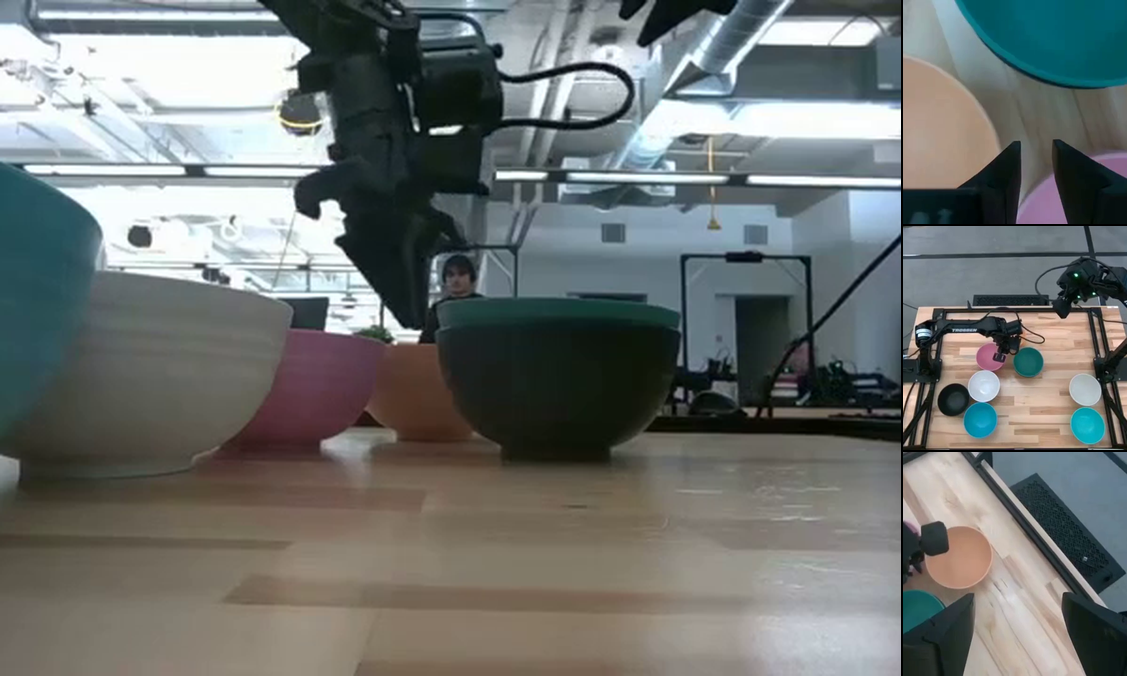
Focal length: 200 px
gripper lateral delta to the orange bowl at pixel x=959, y=556 ... 0.115 m left
the orange bowl at pixel x=959, y=556 depth (from camera) ... 0.519 m
